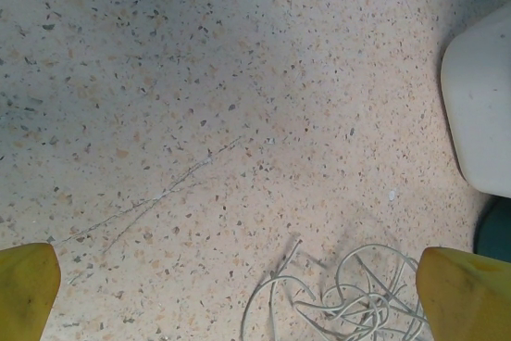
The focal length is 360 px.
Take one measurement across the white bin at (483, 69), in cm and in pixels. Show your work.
Physical size ≈ 13.9 cm
Edges: (484, 19), (484, 191)
Size in pixels = 191 − 19 = 172 px
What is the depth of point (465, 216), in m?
0.319
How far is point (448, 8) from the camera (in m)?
0.305
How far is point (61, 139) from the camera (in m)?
0.146
